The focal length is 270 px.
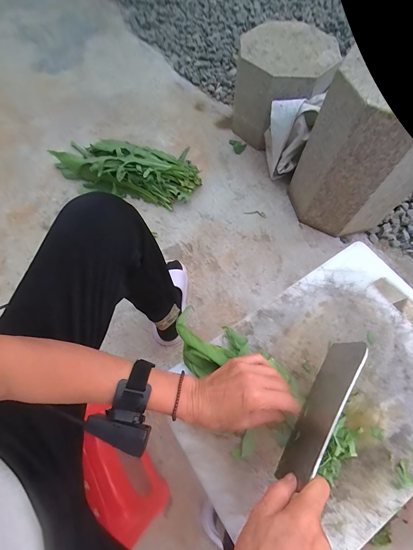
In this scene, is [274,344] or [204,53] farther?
[204,53]

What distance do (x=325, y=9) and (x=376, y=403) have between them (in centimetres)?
169.8

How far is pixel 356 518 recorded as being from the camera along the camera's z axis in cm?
30.7

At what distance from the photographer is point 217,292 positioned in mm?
749

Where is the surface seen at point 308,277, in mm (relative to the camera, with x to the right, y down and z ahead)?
(158, 4, 422)

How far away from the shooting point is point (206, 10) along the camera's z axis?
129.9 centimetres

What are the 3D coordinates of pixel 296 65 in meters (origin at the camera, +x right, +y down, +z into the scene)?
(0.246, -0.574, 0.744)

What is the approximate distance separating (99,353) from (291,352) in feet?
0.814

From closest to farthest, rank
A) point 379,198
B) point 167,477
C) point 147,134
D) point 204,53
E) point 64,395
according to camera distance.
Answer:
point 64,395, point 167,477, point 379,198, point 147,134, point 204,53

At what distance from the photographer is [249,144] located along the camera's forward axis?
937 mm

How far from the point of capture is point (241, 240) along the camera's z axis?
2.656ft

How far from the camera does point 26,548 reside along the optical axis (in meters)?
0.255

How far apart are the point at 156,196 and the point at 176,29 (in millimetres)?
983

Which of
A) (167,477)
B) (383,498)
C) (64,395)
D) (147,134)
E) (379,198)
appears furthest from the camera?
(147,134)

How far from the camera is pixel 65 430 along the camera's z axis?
344 millimetres

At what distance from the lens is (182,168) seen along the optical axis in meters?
0.843

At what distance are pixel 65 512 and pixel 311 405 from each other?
0.318 meters

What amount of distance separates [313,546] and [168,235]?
0.724 meters

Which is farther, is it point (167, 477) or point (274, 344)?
point (167, 477)

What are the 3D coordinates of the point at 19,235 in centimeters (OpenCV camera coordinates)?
(-54.3, -11.5, 78.8)

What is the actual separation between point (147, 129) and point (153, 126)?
0.093ft

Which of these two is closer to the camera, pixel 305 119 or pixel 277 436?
pixel 277 436

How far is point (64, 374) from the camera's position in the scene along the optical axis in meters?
0.272
